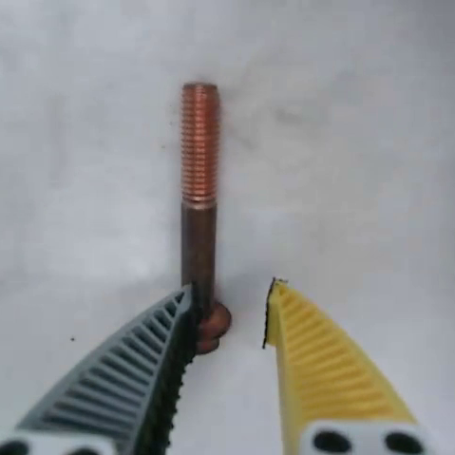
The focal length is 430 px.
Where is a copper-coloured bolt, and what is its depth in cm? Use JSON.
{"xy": [199, 97], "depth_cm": 10.4}
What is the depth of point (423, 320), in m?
0.137
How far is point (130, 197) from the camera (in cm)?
12.1
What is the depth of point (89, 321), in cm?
13.8
